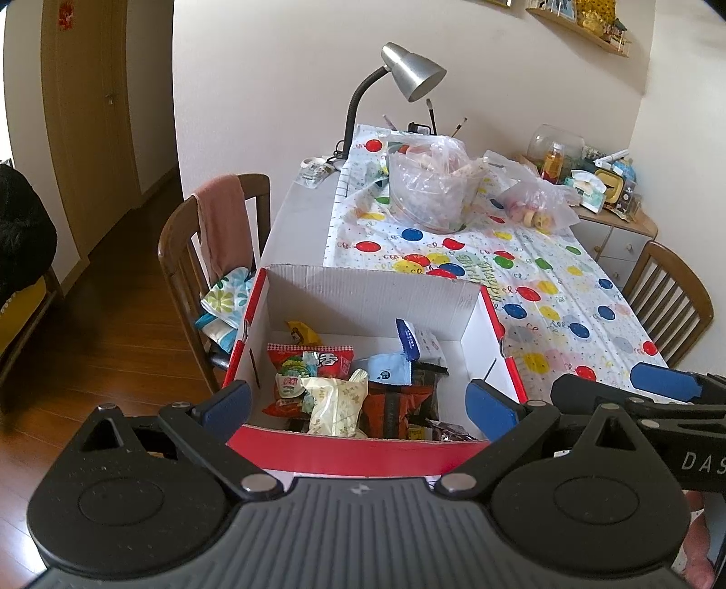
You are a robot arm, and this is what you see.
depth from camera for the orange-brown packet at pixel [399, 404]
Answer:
30.2 cm
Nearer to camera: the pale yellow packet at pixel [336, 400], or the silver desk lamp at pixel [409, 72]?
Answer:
The pale yellow packet
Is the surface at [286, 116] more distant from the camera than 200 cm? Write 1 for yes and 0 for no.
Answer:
0
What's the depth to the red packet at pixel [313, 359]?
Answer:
34.3 cm
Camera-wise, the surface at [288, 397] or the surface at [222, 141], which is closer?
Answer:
The surface at [288, 397]
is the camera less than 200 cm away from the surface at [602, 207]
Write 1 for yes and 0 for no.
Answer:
1
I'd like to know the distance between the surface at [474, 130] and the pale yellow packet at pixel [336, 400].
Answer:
107.6 cm
